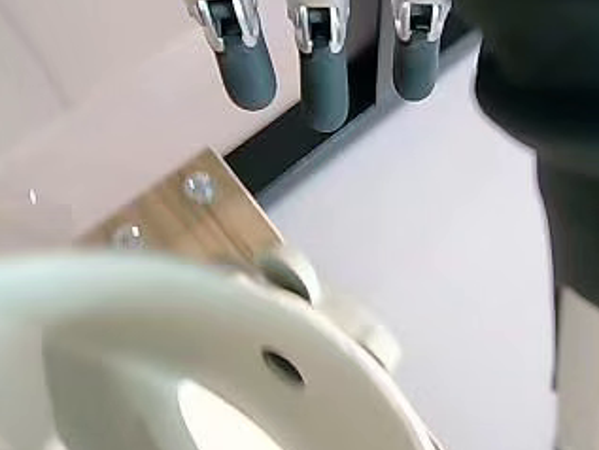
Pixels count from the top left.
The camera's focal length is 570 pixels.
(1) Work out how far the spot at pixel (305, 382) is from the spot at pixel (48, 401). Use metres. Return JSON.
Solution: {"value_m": 0.04}
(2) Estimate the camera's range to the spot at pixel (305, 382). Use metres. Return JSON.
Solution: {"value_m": 0.09}
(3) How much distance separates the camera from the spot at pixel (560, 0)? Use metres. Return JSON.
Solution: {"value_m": 0.04}
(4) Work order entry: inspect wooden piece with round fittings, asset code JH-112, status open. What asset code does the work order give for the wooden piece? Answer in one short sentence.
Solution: The work order gives the asset code as JH-112.
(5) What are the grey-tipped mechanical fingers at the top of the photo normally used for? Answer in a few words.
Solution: Gripping and handling objects
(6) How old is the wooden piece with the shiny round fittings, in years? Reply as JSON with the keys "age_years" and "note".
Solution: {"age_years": null, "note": "The age of the wooden piece can't be told from the photo."}
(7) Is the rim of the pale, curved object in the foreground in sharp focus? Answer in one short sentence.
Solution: No, its rim looks blurry, especially toward the left.
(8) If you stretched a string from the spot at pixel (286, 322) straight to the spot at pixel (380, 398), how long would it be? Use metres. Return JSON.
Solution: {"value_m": 0.02}
